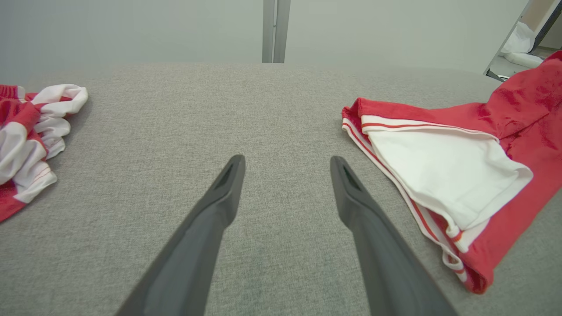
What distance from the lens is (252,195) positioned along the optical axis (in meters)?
0.181

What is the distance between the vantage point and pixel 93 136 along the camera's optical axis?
0.698 ft

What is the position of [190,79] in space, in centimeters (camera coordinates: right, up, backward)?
(-13.5, 10.8, -32.0)

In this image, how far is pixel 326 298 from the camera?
0.139m

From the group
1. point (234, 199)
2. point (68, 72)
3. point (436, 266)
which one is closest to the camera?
point (234, 199)

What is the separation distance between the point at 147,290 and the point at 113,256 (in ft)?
0.408

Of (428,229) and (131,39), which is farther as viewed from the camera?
(131,39)

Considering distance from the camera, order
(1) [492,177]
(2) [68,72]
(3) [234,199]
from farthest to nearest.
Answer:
(2) [68,72] → (1) [492,177] → (3) [234,199]

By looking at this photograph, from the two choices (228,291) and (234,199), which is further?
(228,291)

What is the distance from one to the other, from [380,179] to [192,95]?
0.248 m

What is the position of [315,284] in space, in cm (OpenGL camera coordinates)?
(2.3, -9.0, -14.3)

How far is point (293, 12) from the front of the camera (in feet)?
2.112

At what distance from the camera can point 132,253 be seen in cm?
14.2

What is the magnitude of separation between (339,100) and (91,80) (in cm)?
36.7

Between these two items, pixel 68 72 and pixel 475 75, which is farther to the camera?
pixel 475 75

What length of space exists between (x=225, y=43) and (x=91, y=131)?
1.778ft

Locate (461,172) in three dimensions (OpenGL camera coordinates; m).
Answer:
(0.170, -0.020, -0.197)

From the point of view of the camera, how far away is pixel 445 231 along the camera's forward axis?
0.539 ft

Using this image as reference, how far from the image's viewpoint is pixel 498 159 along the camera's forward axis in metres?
0.202

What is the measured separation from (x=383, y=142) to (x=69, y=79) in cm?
44.9

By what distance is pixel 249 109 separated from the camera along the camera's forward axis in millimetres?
267

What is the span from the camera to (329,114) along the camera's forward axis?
27.5 centimetres
